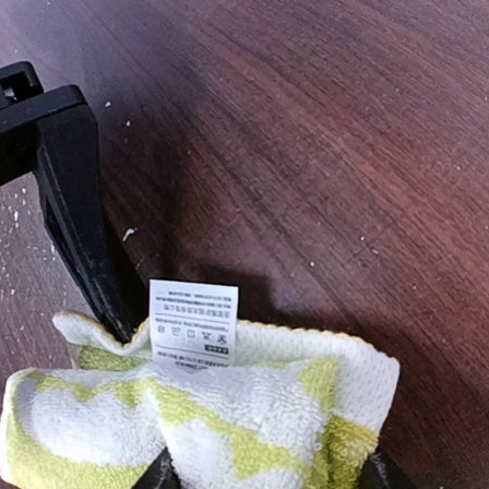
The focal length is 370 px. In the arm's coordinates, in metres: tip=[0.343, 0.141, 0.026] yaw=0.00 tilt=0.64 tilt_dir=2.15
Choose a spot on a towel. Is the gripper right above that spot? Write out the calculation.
Towel: at (269, 436)
Spot straight below the gripper: (272, 457)
Offset right in the picture: about 0.009 m
Offset up in the picture: about 0.016 m
Picture right, in the arm's axes = (cos(yaw), sin(yaw)) = (cos(0.00), sin(0.00)) = (1.000, 0.000)
Picture up, in the arm's axes = (-sin(yaw), cos(yaw)) = (0.000, 1.000)
Move = offset right * picture right + offset up * picture up = 0.009 * (1.000, 0.000) + 0.016 * (0.000, 1.000) = (0.009, 0.016) m
Goal = tip + move = (0.343, 0.141) + (0.009, 0.016) = (0.352, 0.157) m
Distance to move = sqrt(0.009^2 + 0.016^2) = 0.018 m
Lined up (within 0.02 m)? 0.018 < 0.02, so yes
